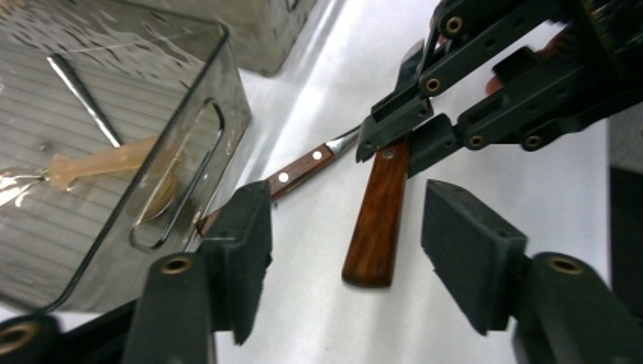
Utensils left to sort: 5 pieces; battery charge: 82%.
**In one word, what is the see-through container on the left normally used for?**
Storage

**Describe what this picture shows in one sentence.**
Black robot grippers are over a white surface with two brown-handled utensils on it, next to see-through grey bins.

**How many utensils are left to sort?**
There are 5 pieces left to sort.

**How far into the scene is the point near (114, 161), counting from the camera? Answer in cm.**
20.9 centimeters

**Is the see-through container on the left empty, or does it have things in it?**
It has things in it

